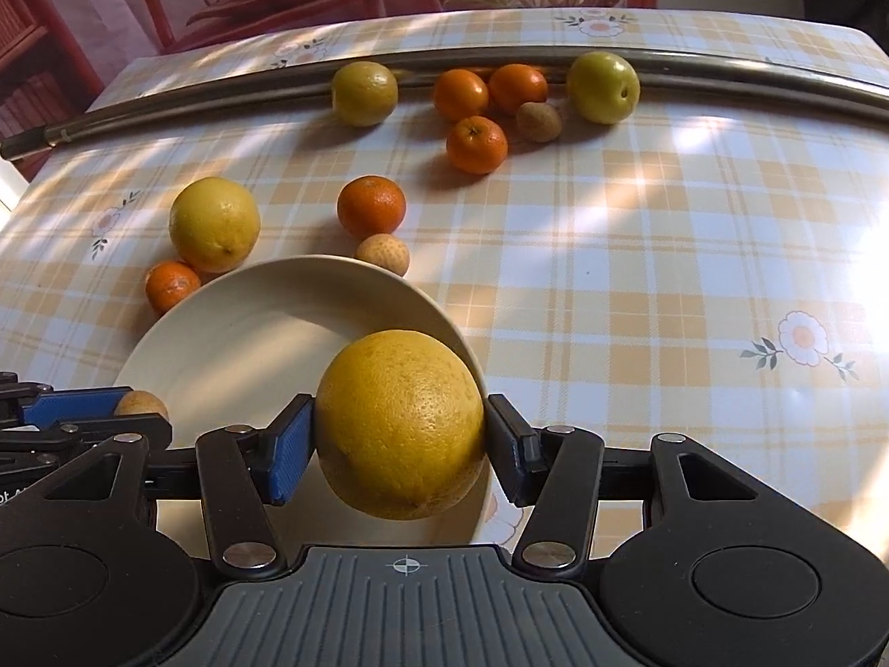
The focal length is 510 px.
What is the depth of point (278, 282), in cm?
26.2
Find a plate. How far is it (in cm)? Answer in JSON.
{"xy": [259, 334], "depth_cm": 26.6}
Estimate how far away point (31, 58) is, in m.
0.525
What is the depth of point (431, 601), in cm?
5.0
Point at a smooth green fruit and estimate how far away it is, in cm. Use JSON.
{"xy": [603, 82], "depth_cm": 27.6}
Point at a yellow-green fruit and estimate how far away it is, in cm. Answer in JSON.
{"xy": [398, 411], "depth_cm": 12.1}
